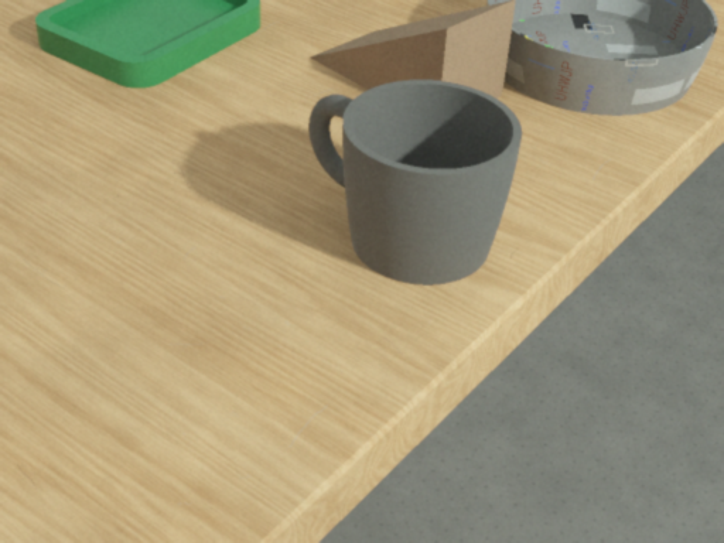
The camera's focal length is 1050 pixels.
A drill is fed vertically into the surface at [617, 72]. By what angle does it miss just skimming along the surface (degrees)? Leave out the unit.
6
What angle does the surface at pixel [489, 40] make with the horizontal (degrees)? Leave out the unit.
90
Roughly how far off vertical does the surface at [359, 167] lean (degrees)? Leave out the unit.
2
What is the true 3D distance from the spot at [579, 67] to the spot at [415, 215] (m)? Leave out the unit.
0.178
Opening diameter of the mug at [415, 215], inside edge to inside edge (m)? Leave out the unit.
0.067
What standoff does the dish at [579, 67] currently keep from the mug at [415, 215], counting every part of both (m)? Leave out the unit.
0.105
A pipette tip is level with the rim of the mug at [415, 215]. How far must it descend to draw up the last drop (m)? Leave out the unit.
0.055
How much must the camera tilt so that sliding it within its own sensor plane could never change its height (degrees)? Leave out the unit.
51
